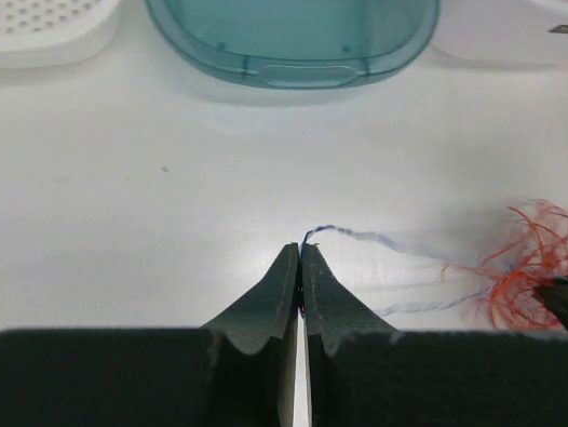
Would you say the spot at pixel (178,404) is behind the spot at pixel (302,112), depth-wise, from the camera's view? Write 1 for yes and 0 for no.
0
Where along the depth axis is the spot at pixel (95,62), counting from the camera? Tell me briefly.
Roughly 389 mm from the viewpoint.
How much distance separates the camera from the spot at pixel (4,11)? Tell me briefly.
Close to 380 mm.
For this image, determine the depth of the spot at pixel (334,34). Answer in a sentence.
The spot at pixel (334,34) sits about 436 mm away.
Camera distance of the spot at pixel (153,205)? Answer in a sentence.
The spot at pixel (153,205) sits about 384 mm away.
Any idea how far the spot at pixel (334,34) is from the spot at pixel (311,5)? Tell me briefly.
Roughly 38 mm in a straight line.
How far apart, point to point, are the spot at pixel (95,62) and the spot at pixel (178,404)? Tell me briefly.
Approximately 424 mm.
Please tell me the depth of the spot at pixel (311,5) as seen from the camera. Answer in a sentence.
It's about 436 mm away.
